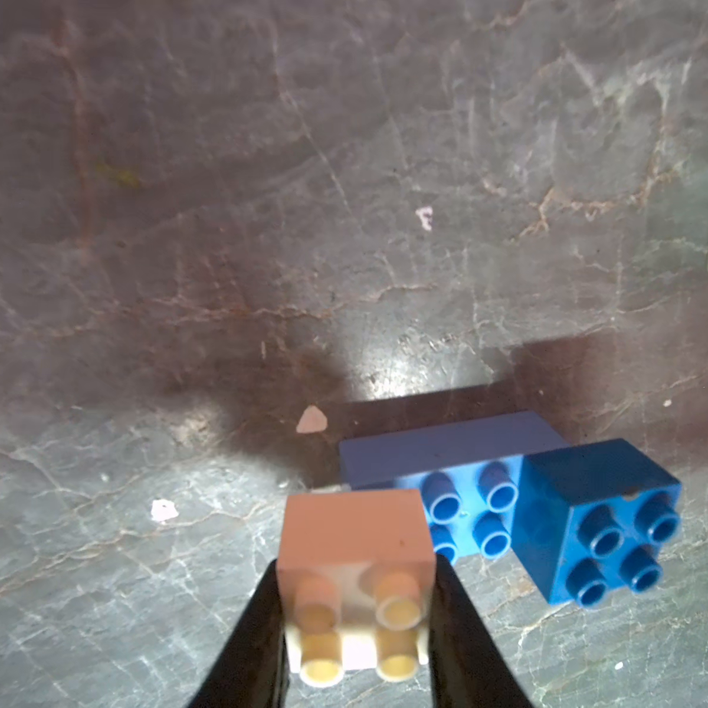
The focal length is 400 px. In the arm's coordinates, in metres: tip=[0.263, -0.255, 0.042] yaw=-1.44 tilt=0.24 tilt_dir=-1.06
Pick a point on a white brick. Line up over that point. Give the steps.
White brick: pixel (352, 544)
Going straight down, the gripper lands at: (358, 577)
Offset right in the picture ≈ -0.002 m
Offset up in the picture ≈ 0.015 m
Picture right, in the arm's axes = (cos(yaw), sin(yaw)) = (cos(-1.44), sin(-1.44)) = (0.130, -0.991)
Picture up, in the arm's axes = (-sin(yaw), cos(yaw)) = (0.991, 0.130)
Move = offset right × picture right + offset up × picture up = -0.002 × (0.130, -0.991) + 0.015 × (0.991, 0.130) = (0.015, 0.004) m
New position = tip + move = (0.263, -0.255) + (0.015, 0.004) = (0.278, -0.251) m
Distance to move = √(0.015² + 0.004²) = 0.016 m
Already lined up (within 0.02 m)? 0.016 < 0.02, so yes
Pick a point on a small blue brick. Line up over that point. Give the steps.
Small blue brick: pixel (597, 520)
Going straight down, the gripper lands at: (358, 577)
Offset right in the picture ≈ 0.056 m
Offset up in the picture ≈ 0.013 m
Picture right, in the arm's axes = (cos(yaw), sin(yaw)) = (cos(-1.44), sin(-1.44)) = (0.130, -0.991)
Picture up, in the arm's axes = (-sin(yaw), cos(yaw)) = (0.991, 0.130)
Move = offset right × picture right + offset up × picture up = 0.056 × (0.130, -0.991) + 0.013 × (0.991, 0.130) = (0.020, -0.054) m
New position = tip + move = (0.263, -0.255) + (0.020, -0.054) = (0.283, -0.309) m
Distance to move = √(0.020² + (-0.054)²) = 0.058 m
Already lined up (within 0.02 m)? 0.058 ≥ 0.02, so no
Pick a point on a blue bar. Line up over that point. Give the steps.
Blue bar: pixel (464, 492)
Going straight down, the gripper lands at: (358, 577)
Offset right in the picture ≈ 0.032 m
Offset up in the picture ≈ 0.009 m
Picture right, in the arm's axes = (cos(yaw), sin(yaw)) = (cos(-1.44), sin(-1.44)) = (0.130, -0.991)
Picture up, in the arm's axes = (-sin(yaw), cos(yaw)) = (0.991, 0.130)
Move = offset right × picture right + offset up × picture up = 0.032 × (0.130, -0.991) + 0.009 × (0.991, 0.130) = (0.013, -0.031) m
New position = tip + move = (0.263, -0.255) + (0.013, -0.031) = (0.276, -0.286) m
Distance to move = √(0.013² + (-0.031)²) = 0.034 m
Already lined up (within 0.02 m)? 0.034 ≥ 0.02, so no
